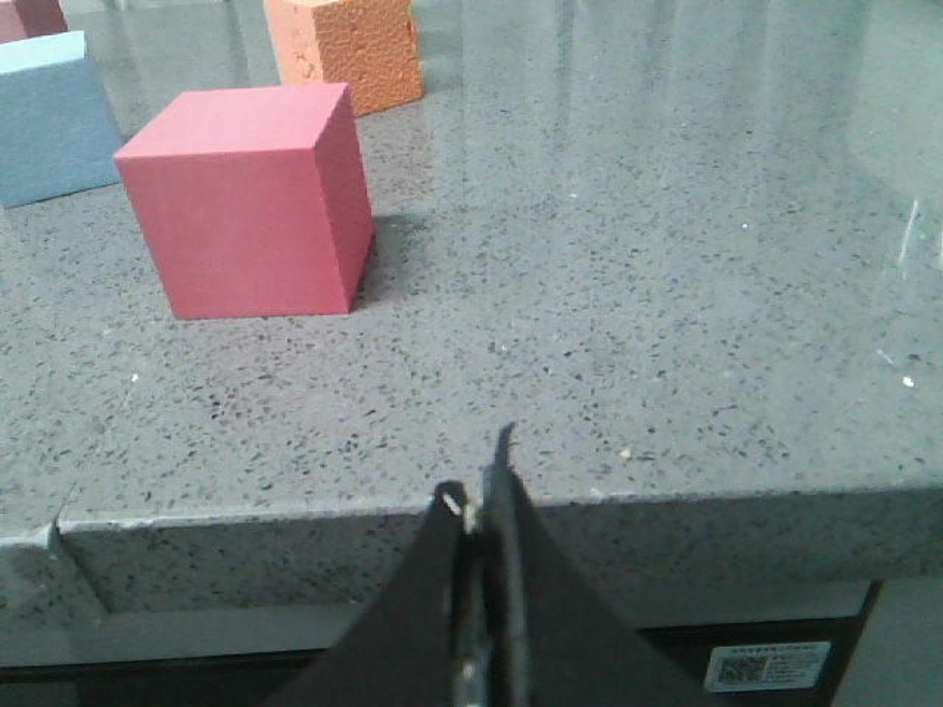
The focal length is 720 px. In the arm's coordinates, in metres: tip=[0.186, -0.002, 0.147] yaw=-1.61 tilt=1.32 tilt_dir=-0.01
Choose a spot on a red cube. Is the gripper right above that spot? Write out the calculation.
Red cube: at (249, 199)
Going straight down, the gripper lands at: (510, 682)
Gap right in the picture ≈ -0.069 m
Gap up in the picture ≈ 0.131 m
Picture right, in the arm's axes = (cos(yaw), sin(yaw)) = (cos(-1.61), sin(-1.61)) = (-0.039, -0.999)
Picture up, in the arm's axes = (-sin(yaw), cos(yaw)) = (0.999, -0.039)
Move = gap right · picture right + gap up · picture up = -0.069 · (-0.039, -0.999) + 0.131 · (0.999, -0.039) = (0.134, 0.064) m
Target = tip + move = (0.186, -0.002) + (0.134, 0.064) = (0.320, 0.062) m
Length of the move = √(0.134² + 0.064²) = 0.148 m
Lined up (within 0.02 m)? 0.148 ≥ 0.02, so no
